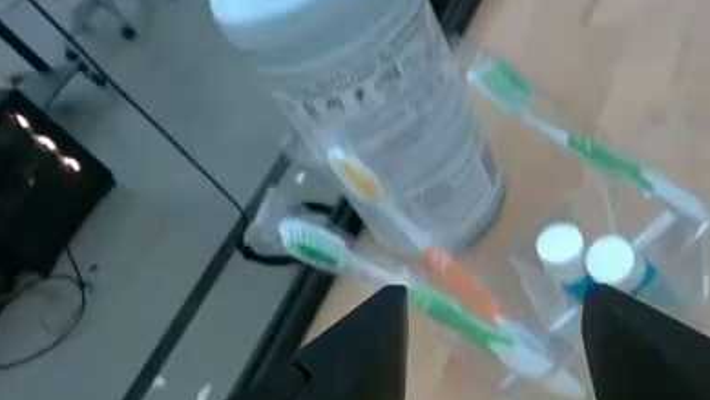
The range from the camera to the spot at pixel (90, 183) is 236.4 cm.
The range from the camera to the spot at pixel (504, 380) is 33.7 cm.
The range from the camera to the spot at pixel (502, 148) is 45.1 cm.
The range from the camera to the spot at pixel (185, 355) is 167.6 cm.
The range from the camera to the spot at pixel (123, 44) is 330.4 cm.
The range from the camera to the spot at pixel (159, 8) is 340.2 cm.
